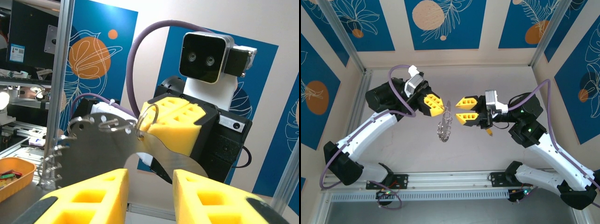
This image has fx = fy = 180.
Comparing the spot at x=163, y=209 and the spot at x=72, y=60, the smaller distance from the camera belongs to the spot at x=72, y=60.
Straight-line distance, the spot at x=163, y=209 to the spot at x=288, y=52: 825 millimeters.
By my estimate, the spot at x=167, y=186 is 807 millimeters from the camera.
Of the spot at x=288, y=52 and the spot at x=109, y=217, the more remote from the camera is the spot at x=288, y=52.
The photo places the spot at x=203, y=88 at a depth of 188 millimeters.
